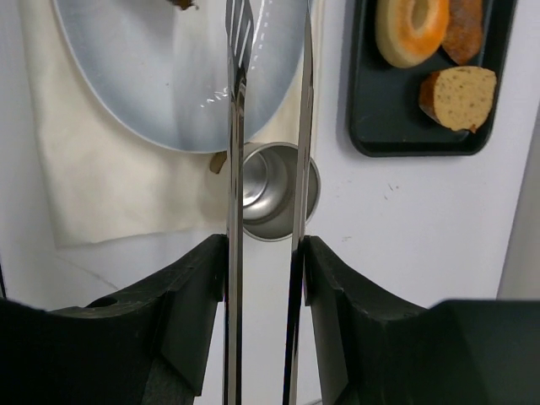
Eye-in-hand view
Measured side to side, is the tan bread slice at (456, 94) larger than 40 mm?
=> Yes
